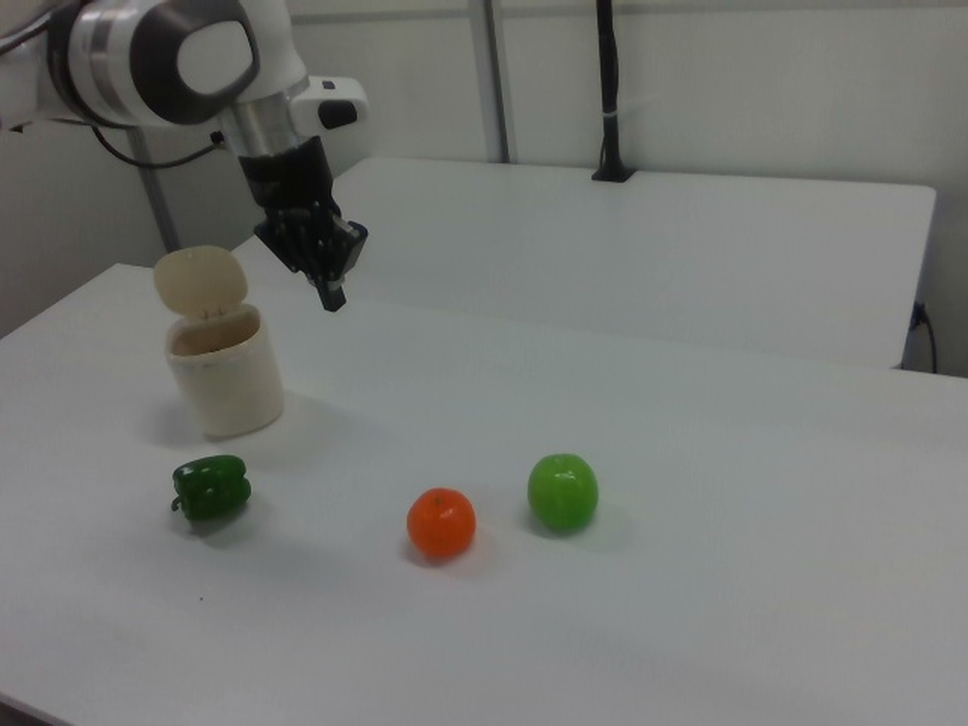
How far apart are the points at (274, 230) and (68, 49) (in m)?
0.256
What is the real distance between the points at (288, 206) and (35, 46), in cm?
23.1
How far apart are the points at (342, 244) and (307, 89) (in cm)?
14.0
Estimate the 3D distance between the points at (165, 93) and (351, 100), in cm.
17.1
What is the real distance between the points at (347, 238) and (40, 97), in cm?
27.0
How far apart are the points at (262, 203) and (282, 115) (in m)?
0.091
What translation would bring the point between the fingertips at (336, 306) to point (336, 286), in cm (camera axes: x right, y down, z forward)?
0.4, -1.8, -2.4
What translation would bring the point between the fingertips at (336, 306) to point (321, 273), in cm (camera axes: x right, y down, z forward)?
-0.8, -3.0, -4.0
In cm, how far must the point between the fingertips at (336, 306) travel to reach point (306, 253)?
6.8
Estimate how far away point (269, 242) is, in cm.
90.3
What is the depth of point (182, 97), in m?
0.682
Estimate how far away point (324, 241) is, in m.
0.863
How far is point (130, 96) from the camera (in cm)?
67.9
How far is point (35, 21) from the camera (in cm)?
72.4
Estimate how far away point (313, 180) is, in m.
0.825
